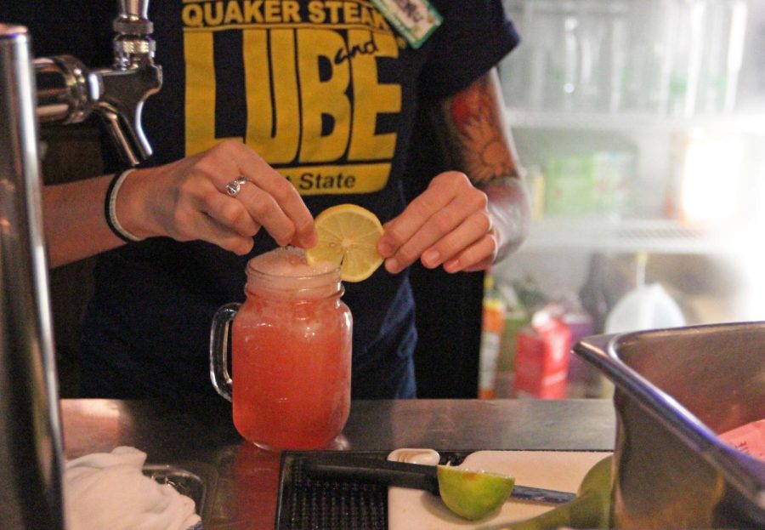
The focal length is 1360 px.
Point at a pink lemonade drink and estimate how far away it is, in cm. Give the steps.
Location: (291, 354)
Opposite edges: (291, 447), (292, 248)
Size in pixels = √((292 - 291)² + (447 - 248)²) = 199 px
Physical size ≈ 14.0 cm
Depth = focal length · physical size / size in pixels = 1360 · 14.0 / 199 = 95.7 cm
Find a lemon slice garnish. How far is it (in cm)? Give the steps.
Location: (348, 241)
Opposite edges: (331, 208), (365, 278)
Size in pixels = √((365 - 331)² + (278 - 208)²) = 78 px
Physical size ≈ 5.8 cm
Depth = focal length · physical size / size in pixels = 1360 · 5.8 / 78 = 101.1 cm
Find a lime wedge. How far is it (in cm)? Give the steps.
Location: (473, 491)
Opposite edges: (439, 486), (508, 495)
Size in pixels = √((508 - 439)² + (495 - 486)²) = 70 px
Physical size ≈ 4.5 cm
Depth = focal length · physical size / size in pixels = 1360 · 4.5 / 70 = 87.4 cm
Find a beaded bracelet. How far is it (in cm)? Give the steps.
Location: (113, 208)
Opposite edges: (115, 173), (122, 240)
Size in pixels = √((122 - 115)² + (240 - 173)²) = 67 px
Physical size ≈ 5.0 cm
Depth = focal length · physical size / size in pixels = 1360 · 5.0 / 67 = 101.5 cm
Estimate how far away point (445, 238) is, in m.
1.01
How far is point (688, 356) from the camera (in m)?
0.83
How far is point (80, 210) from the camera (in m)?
1.08
